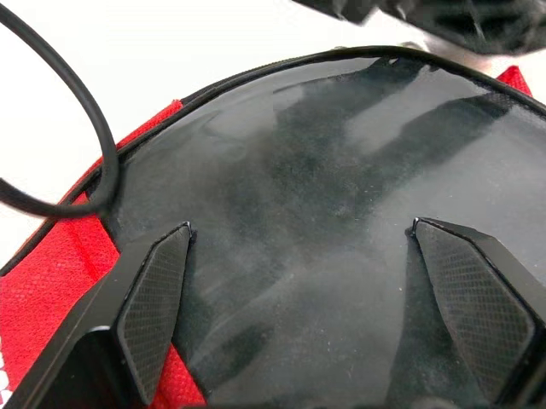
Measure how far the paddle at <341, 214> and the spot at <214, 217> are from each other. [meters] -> 0.041 m
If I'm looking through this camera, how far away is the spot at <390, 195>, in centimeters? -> 11.1 cm
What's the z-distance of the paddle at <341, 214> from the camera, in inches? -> 4.3 in
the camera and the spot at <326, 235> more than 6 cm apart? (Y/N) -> Y
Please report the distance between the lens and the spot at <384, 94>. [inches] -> 5.2 in
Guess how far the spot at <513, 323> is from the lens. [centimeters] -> 6.2 cm
